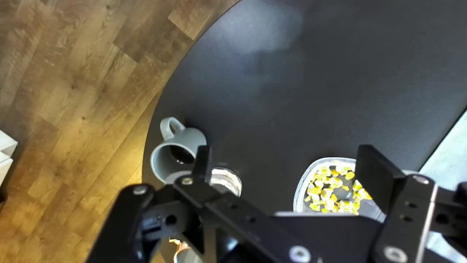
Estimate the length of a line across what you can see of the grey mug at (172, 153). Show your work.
True span ≈ 11.0 cm
Opposite edges: (159, 180), (186, 127)
Span in the image = √((186 - 159)² + (180 - 127)²) = 59 px
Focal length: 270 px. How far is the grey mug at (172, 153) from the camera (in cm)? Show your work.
Distance from the camera = focal length · true span / span in the image = 270 · 11.0 / 59 = 50.3 cm
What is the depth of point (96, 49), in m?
1.305
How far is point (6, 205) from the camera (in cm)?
175.2
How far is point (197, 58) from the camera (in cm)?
50.2
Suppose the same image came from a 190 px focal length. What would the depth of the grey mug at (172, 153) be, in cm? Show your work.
Distance from the camera = focal length · true span / span in the image = 190 · 11.0 / 59 = 35.4 cm
